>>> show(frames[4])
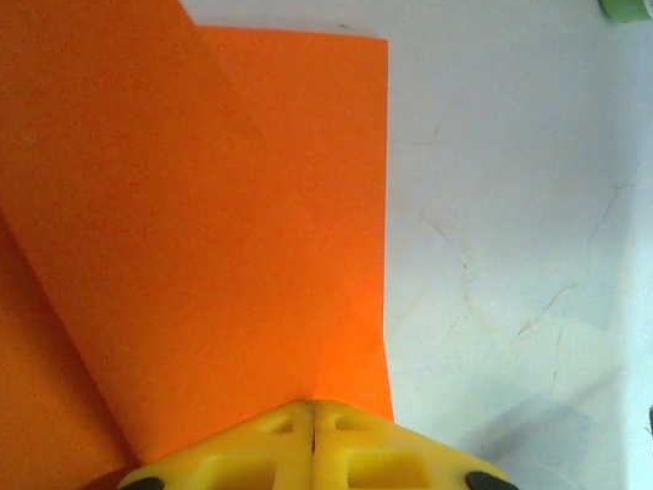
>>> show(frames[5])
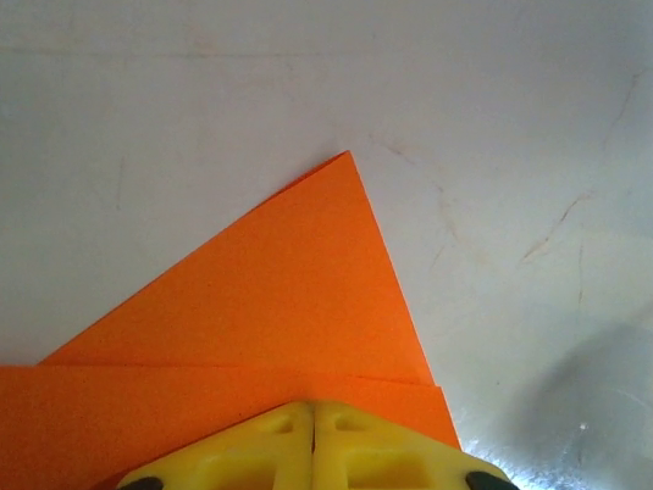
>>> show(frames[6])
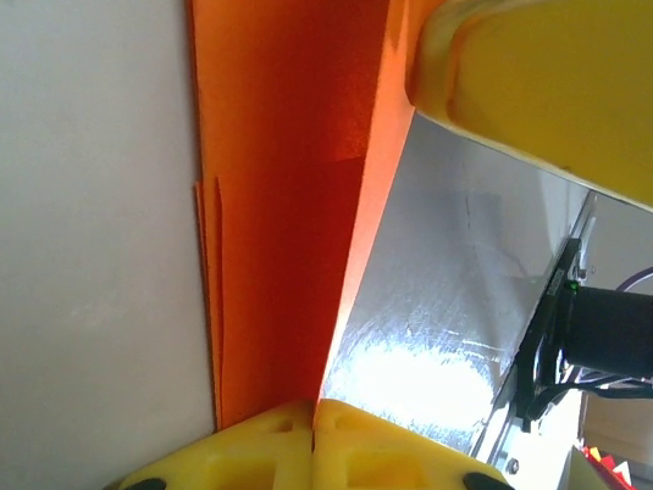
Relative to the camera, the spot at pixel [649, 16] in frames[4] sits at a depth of 148 millimetres.
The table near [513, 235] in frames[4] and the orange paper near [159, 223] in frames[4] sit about 106 millimetres from each other.
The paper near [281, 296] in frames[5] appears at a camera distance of 84 millimetres.
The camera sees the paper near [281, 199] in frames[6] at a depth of 78 millimetres.
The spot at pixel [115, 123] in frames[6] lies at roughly 60 millimetres from the camera.
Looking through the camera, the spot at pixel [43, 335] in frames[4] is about 59 millimetres away.
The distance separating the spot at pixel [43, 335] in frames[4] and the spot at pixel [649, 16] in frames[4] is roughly 180 millimetres.
